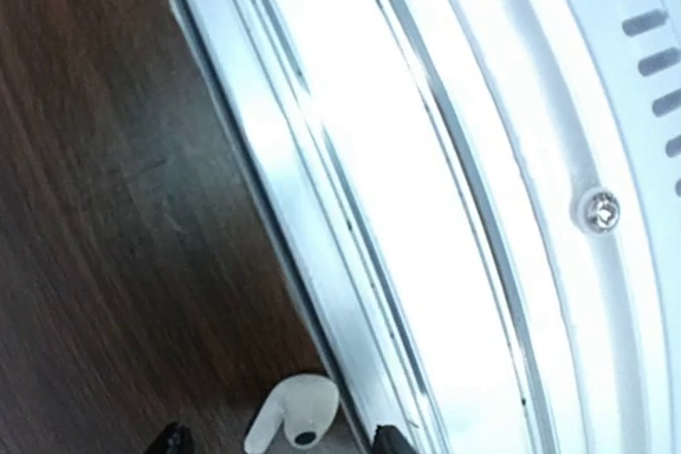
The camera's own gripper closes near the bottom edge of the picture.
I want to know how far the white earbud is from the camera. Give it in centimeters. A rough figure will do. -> 11 cm
